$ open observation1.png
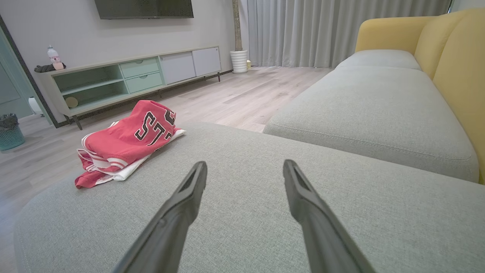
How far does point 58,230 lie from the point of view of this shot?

The depth is 27.2 cm.

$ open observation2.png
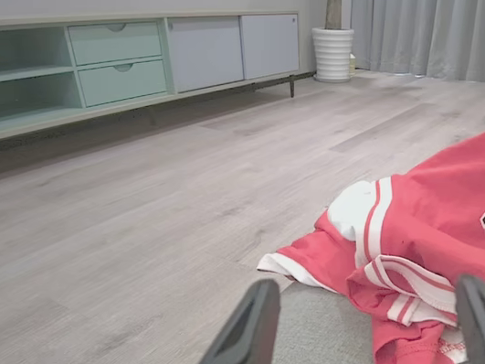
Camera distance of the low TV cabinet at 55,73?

Around 191.2 cm.

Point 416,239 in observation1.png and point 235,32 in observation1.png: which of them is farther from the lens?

Point 235,32 in observation1.png, I'd say.

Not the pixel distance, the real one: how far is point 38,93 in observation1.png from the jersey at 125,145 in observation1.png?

I get 202.6 cm.

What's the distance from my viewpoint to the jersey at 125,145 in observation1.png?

Roughly 39.4 cm.

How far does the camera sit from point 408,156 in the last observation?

180.8 cm from the camera.

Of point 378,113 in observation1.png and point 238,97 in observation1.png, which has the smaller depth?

That's point 378,113 in observation1.png.

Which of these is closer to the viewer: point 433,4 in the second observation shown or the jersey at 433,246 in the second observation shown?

It's the jersey at 433,246 in the second observation shown.

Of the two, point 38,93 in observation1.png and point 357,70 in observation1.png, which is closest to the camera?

Point 357,70 in observation1.png sits closer.

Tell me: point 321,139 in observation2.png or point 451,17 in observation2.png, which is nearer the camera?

That's point 321,139 in observation2.png.

